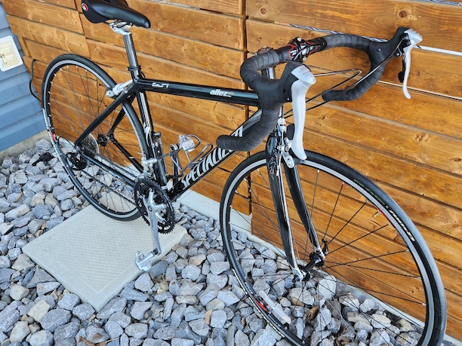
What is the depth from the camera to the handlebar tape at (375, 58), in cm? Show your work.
Edges: (322, 39), (408, 39)
Actual size across the line of sight ≈ 20.6 cm
Apparent size = 408 − 322 = 86 px
Focal length ≈ 400 px
Depth = focal length × actual size ÷ apparent size = 400 × 20.6 ÷ 86 = 95.8 cm
